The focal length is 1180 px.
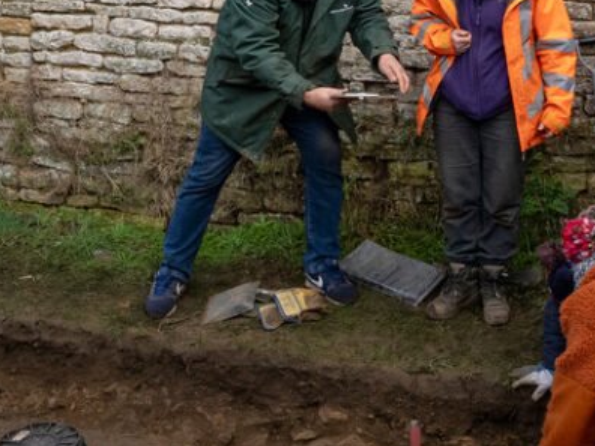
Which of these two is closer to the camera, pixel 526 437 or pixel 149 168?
pixel 526 437

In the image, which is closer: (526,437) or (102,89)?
(526,437)

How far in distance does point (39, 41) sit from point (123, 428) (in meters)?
3.03

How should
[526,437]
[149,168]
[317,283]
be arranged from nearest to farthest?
[526,437], [317,283], [149,168]

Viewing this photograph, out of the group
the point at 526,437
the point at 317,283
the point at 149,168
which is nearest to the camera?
the point at 526,437

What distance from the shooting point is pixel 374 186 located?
6.85 m

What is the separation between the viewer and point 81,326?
6059 mm

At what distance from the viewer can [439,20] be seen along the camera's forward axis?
573cm

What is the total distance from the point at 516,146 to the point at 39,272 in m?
2.80

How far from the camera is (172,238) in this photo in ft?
20.0

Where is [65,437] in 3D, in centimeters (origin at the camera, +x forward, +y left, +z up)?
(424, 80, -74)

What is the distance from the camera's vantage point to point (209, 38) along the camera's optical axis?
23.4 ft

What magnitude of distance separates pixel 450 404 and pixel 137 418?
4.86 feet

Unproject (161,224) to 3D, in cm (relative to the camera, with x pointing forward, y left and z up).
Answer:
(737, 83, -1)

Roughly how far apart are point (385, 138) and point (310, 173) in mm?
939

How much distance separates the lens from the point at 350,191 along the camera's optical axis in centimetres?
688

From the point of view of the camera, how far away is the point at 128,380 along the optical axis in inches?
232

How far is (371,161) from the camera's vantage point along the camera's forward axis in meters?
6.86

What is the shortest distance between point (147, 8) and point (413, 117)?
1.81m

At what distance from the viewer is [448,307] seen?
19.4 feet

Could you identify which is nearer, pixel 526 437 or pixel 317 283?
pixel 526 437

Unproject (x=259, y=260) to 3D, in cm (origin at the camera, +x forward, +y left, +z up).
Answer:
(681, 22, -21)

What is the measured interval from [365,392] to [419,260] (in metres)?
1.22
